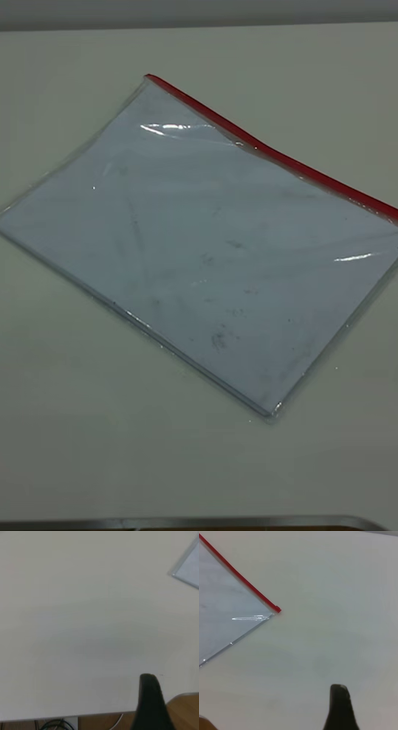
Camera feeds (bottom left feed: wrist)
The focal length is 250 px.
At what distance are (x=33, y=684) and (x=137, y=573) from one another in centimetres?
32.6

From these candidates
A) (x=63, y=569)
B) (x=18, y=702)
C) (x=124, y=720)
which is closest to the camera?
(x=18, y=702)

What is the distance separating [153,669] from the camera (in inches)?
18.59

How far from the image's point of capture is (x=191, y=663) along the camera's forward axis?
47.3cm

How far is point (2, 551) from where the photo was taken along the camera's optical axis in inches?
24.69

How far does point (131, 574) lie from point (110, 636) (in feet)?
0.529

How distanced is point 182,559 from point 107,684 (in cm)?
33.4

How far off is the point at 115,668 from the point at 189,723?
2.871 ft

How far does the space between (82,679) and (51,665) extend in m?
0.068

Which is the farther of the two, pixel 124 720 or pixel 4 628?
pixel 124 720

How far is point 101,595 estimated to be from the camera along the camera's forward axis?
21.84 inches

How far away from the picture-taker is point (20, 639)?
51.9 centimetres

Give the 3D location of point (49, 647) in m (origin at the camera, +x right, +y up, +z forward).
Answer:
(-0.099, -0.034, 0.507)

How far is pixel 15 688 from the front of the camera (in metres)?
0.474

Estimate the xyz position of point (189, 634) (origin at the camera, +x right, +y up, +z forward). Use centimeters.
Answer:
(18.0, -0.8, 50.1)

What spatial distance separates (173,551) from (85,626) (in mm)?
278

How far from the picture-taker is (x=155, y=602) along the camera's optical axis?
0.538 metres

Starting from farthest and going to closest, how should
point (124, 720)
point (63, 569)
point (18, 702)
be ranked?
1. point (124, 720)
2. point (63, 569)
3. point (18, 702)

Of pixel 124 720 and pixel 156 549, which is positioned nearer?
pixel 156 549

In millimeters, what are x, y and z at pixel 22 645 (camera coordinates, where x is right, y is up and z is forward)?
(-153, -29, 513)

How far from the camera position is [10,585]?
58.1 centimetres

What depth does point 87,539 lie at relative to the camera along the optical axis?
62.7 centimetres
